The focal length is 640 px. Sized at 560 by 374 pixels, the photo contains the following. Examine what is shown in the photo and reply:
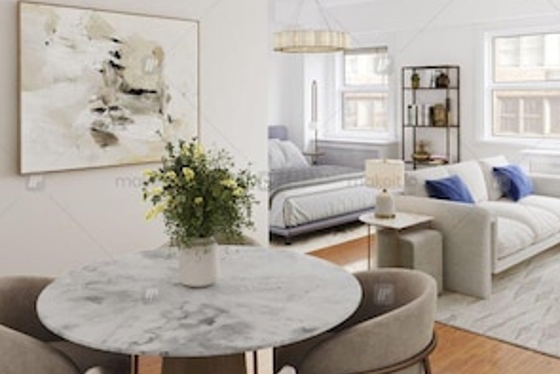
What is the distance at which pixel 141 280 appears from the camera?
2.32m

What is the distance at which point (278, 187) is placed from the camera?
635cm

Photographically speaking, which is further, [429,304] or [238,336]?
[429,304]

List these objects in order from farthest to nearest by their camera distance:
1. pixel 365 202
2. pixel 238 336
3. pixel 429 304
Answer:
1. pixel 365 202
2. pixel 429 304
3. pixel 238 336

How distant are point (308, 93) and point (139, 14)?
5.20 meters

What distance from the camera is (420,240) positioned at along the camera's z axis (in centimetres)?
446

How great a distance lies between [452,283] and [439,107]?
3535 millimetres

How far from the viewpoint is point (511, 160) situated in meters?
7.07

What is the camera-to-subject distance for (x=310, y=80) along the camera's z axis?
9016 millimetres

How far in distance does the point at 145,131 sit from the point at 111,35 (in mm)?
633

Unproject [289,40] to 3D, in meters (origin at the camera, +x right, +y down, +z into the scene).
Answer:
(0.09, -1.45, 6.29)

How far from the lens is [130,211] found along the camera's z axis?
412 centimetres

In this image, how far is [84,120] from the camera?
3.76 m

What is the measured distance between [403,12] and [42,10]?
17.7 feet

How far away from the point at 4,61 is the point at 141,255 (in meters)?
1.53

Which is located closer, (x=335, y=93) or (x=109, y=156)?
(x=109, y=156)

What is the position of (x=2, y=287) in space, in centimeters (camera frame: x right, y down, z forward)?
(-105, 38, 241)

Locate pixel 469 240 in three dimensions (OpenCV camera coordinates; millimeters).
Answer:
(1327, 371, 4505)

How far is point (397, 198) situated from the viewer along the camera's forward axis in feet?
16.1

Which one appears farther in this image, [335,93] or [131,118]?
[335,93]

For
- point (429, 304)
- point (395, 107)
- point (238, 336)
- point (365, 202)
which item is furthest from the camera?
point (395, 107)

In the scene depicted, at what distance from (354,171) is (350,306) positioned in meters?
5.24

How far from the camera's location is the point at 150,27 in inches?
159
